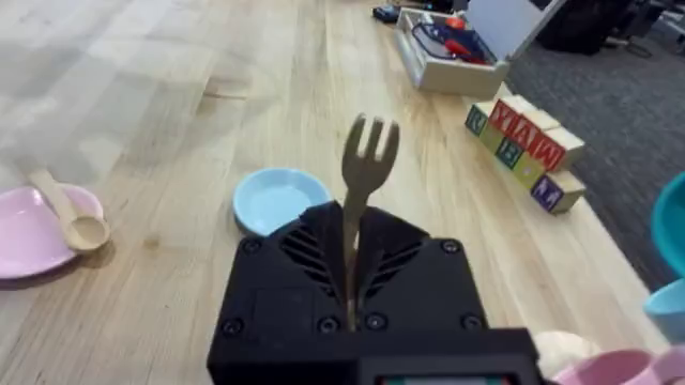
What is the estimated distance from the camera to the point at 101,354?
8.62 inches

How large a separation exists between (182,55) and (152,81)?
0.069m

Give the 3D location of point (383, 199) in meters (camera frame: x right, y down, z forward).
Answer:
(0.033, 0.011, 0.354)

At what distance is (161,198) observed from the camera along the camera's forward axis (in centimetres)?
30.7

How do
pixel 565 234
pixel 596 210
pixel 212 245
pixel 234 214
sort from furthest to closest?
pixel 596 210
pixel 565 234
pixel 234 214
pixel 212 245

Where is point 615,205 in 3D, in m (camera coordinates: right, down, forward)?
(1.297, 0.092, 1.885)

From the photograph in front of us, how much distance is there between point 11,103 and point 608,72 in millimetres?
3848

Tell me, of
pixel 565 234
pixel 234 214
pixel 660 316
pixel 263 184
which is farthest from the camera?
pixel 565 234

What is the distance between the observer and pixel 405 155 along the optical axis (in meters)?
0.410

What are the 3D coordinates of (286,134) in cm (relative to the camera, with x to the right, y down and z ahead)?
(-6.2, -5.4, 39.7)

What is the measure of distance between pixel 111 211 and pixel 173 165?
0.064 meters

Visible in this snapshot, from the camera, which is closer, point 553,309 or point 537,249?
point 553,309

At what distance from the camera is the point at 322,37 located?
0.584m

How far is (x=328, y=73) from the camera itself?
0.507 metres

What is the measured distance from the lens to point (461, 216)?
0.358 m

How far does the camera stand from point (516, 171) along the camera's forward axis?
418 mm

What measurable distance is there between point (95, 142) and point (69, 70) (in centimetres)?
13.0

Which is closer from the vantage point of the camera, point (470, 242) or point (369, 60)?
point (470, 242)

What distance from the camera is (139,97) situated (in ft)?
1.298

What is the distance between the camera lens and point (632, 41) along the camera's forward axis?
3892mm

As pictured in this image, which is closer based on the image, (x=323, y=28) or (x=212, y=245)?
(x=212, y=245)

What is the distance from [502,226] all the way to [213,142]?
10.98 inches

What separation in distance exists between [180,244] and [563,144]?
13.58 inches
